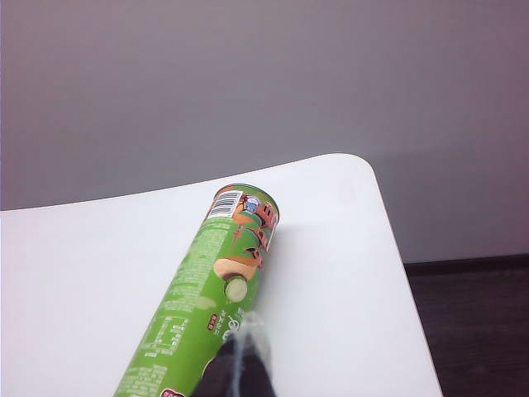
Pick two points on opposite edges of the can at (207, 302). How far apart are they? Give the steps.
Real size ≈ 5.9 cm
Edges: (170, 284), (241, 320)
Size in the image = √((241 - 170)² + (320 - 284)²) = 80 px
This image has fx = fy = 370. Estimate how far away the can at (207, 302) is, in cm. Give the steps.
Depth = focal length · real size / size in the image = 370 · 5.9 / 80 = 27.3 cm
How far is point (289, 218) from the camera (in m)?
0.41
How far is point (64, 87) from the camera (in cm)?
75.3
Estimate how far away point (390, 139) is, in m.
0.79
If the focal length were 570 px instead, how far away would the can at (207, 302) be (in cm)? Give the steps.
Depth = focal length · real size / size in the image = 570 · 5.9 / 80 = 42.0 cm
